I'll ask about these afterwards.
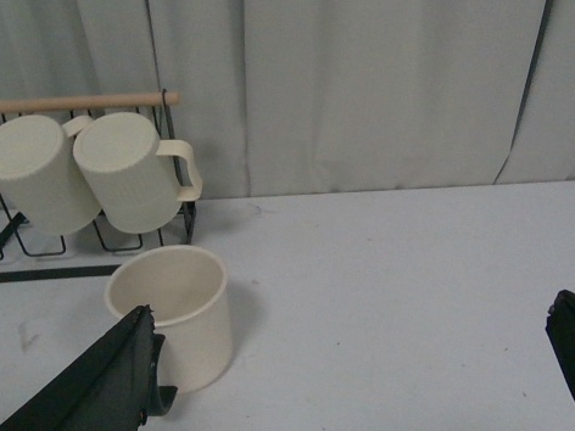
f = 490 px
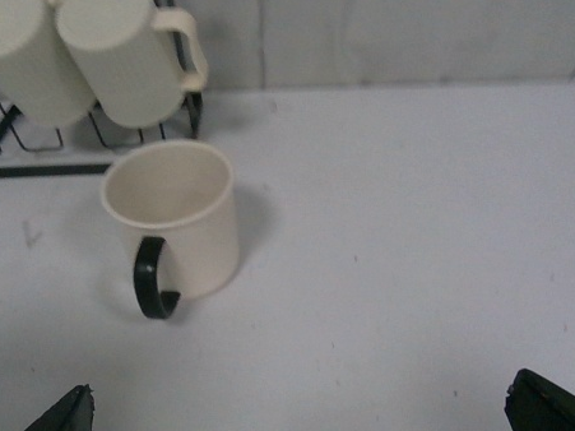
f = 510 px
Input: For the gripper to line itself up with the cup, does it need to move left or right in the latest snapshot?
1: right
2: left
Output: 2: left
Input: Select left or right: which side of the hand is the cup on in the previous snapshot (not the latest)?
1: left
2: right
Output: 1: left
